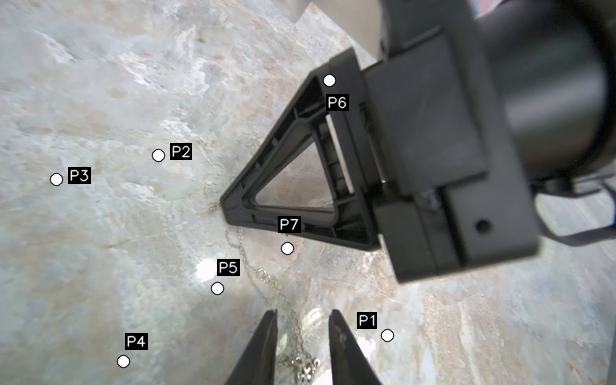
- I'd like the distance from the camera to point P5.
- 107 mm
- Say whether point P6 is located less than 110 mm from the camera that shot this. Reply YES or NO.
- YES
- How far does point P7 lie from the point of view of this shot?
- 126 mm
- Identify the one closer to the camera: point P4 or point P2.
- Point P4
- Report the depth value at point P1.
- 128 mm
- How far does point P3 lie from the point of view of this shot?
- 101 mm
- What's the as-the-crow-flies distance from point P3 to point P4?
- 83 mm
